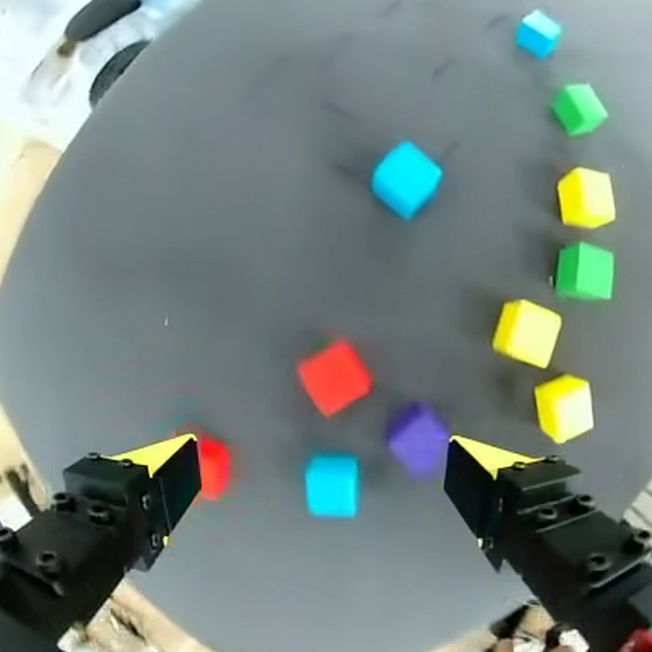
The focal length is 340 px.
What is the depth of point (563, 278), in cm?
18.3
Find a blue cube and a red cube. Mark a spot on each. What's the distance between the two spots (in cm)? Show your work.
Blue cube: at (332, 483), depth ≈ 17.8 cm
Red cube: at (335, 379), depth ≈ 19.3 cm
Gap in the image plane ≈ 5.9 cm
Depth gap = 19.3 - 17.8 = 1.5 cm
Distance = sqrt(gap in the image plane^2 + depth gap^2) = sqrt(5.9^2 + 1.5^2) = 6.1 cm
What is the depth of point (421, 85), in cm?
20.8
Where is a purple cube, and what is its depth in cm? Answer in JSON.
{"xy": [417, 438], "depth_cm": 18.3}
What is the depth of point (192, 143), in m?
0.243
